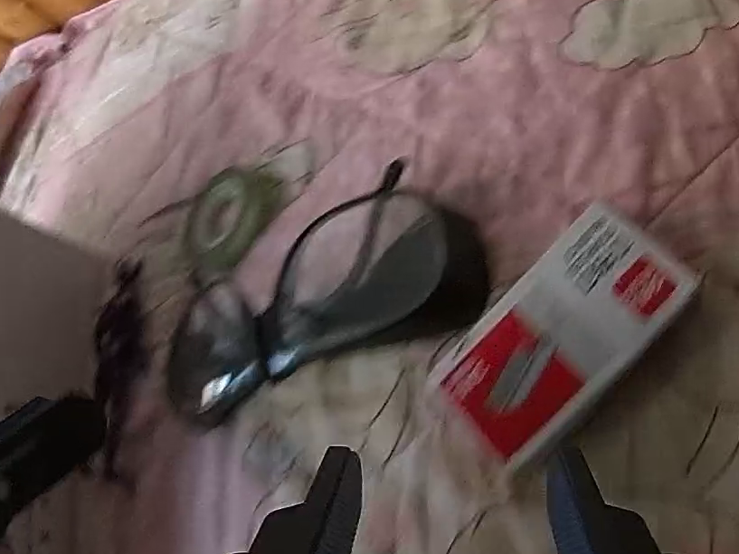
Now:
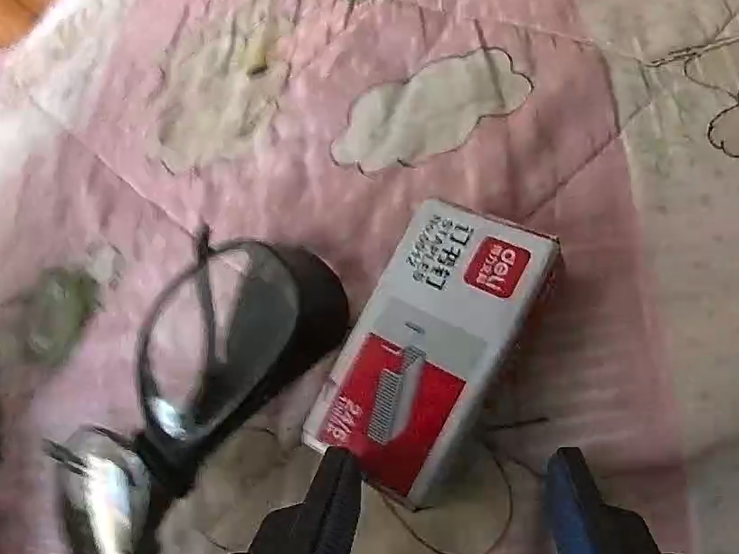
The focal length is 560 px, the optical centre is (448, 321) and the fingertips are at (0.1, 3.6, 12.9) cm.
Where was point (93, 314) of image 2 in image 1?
[282, 206]
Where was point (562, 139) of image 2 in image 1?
out of view
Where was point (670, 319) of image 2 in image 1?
out of view
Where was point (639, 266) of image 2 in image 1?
out of view
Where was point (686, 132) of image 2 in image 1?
out of view
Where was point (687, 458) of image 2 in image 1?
out of view
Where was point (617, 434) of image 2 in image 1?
out of view
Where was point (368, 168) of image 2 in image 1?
[605, 66]
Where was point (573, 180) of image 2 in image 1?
out of view
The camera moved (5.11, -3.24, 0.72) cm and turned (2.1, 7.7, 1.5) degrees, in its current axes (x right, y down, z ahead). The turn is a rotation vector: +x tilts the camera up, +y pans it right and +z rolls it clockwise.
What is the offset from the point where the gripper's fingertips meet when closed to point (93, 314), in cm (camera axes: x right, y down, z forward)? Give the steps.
Same point in image 1: (282, 206)
Lens distortion: too large to triangulate
Depth by eye ~ 19.5 cm
Right of the camera ~ -14.5 cm
Down from the camera ~ -0.3 cm
From the fingertips = (right, down, depth) - fingertips = (-14.5, -0.3, 19.5) - (0.1, 3.6, 12.9) = (-14.6, -3.9, 6.6) cm
Between the fingers? no
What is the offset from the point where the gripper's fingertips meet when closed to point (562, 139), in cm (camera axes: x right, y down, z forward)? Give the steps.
Same point in image 1: out of view, so can't triangulate
Depth by eye ~ 14.8 cm
Right of the camera ~ 3.2 cm
Down from the camera ~ -5.1 cm
From the fingertips = (right, down, depth) - fingertips = (3.2, -5.1, 14.8) - (0.1, 3.6, 12.9) = (3.1, -8.7, 1.9) cm
Between the fingers? no
